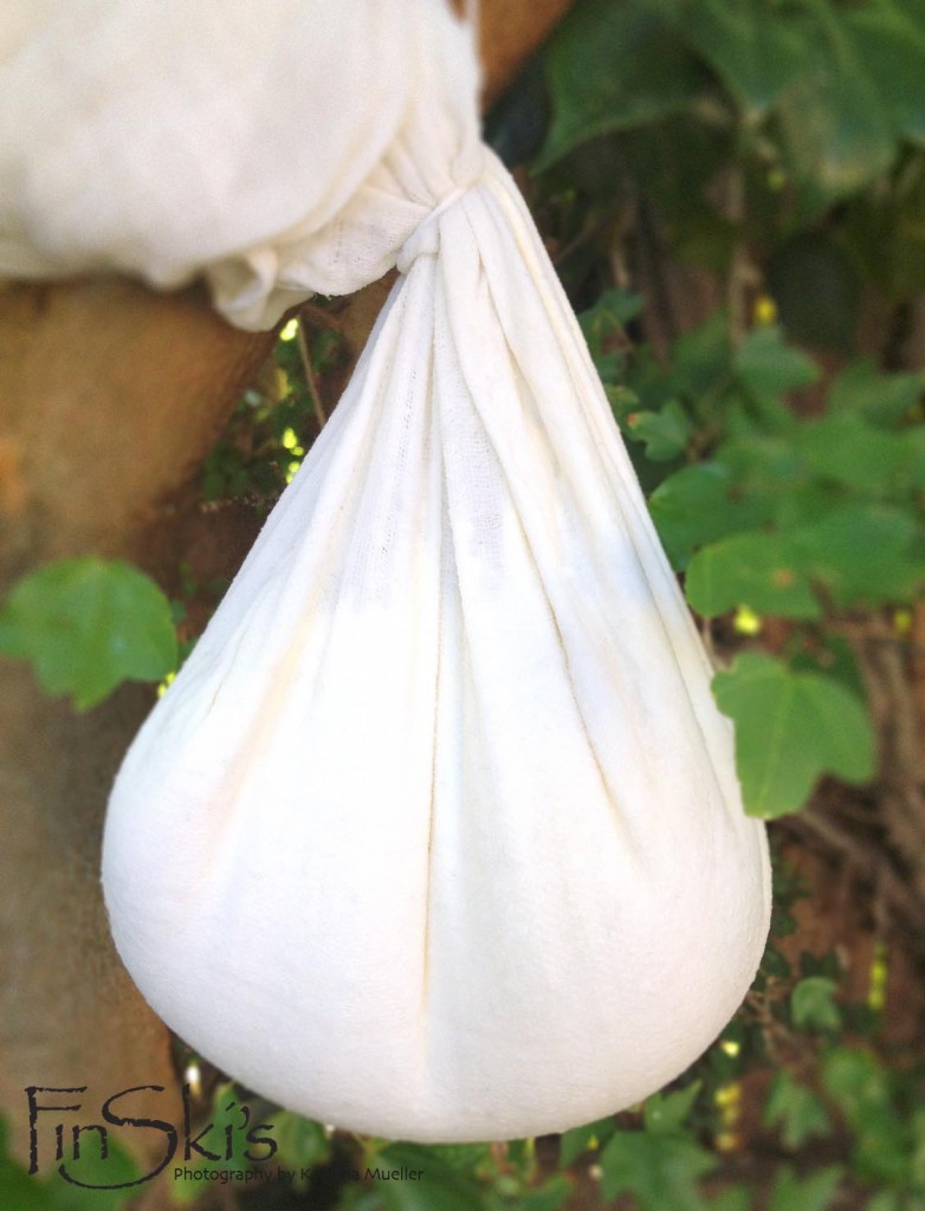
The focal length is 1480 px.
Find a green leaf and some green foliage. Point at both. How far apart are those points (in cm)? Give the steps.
Green leaf: pixel (835, 116), depth ≈ 43.0 cm
Green foliage: pixel (790, 732), depth ≈ 42.2 cm
Difference across the image ≈ 17.9 cm
Depth difference = 43.0 - 42.2 = 0.8 cm
Distance = √(difference across the image² + depth difference²) = √(17.9² + 0.8²) = 17.9 cm
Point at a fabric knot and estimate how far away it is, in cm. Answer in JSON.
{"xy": [427, 233], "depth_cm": 45.6}
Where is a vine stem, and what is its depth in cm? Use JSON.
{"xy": [310, 374], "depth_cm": 47.0}
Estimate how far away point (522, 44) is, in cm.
44.1
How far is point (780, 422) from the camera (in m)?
0.41
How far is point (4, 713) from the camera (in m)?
0.46
